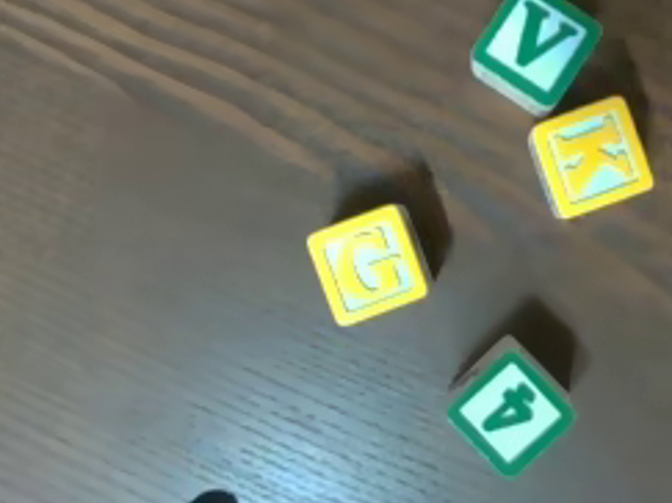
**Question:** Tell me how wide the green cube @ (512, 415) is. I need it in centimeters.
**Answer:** 3.3 cm.

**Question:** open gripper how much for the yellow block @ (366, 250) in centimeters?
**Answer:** 3.1 cm.

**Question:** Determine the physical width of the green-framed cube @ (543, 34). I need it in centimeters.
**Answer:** 3.1 cm.

